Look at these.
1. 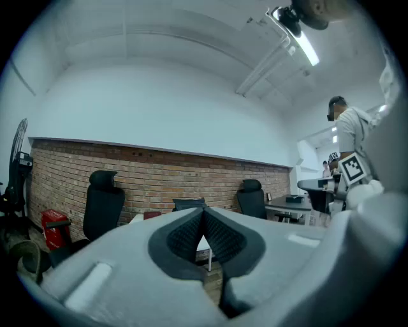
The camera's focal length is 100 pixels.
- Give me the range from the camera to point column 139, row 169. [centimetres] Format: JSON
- {"result_cm": 90.5}
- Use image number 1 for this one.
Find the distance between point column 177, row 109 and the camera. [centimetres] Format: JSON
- {"result_cm": 102.2}
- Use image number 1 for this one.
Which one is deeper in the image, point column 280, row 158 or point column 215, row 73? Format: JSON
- {"result": "point column 280, row 158"}
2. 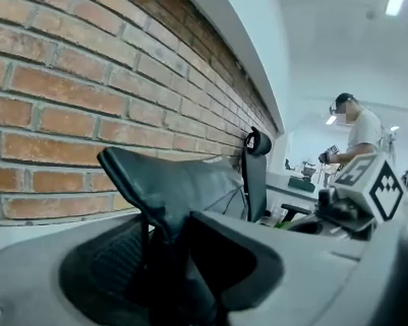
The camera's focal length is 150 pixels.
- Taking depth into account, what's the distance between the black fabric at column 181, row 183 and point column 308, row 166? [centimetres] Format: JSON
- {"result_cm": 362.0}
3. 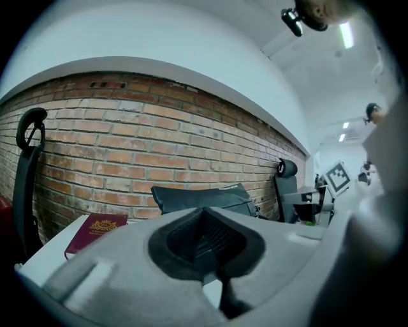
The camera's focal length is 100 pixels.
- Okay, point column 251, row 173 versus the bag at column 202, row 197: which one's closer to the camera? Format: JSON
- {"result": "bag at column 202, row 197"}
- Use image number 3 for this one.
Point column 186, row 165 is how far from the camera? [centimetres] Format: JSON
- {"result_cm": 44.9}
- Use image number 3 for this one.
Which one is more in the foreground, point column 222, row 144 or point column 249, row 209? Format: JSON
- {"result": "point column 249, row 209"}
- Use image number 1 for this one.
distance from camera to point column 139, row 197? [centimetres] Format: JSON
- {"result_cm": 84.9}
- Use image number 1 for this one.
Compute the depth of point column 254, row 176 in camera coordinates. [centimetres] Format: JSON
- {"result_cm": 148.3}
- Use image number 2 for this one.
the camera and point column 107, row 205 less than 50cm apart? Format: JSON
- {"result": true}
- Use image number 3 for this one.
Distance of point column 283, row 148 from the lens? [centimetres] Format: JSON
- {"result_cm": 92.9}
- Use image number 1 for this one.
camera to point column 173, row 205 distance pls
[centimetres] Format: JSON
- {"result_cm": 95.8}
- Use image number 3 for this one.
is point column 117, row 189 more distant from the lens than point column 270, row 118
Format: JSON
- {"result": false}
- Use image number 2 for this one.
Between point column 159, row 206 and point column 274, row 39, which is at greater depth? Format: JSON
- {"result": "point column 274, row 39"}
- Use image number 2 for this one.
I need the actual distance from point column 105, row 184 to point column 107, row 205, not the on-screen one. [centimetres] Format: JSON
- {"result_cm": 5.9}
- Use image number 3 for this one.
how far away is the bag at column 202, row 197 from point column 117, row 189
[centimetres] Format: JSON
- {"result_cm": 36.9}
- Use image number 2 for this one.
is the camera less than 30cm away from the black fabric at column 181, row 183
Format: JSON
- {"result": true}
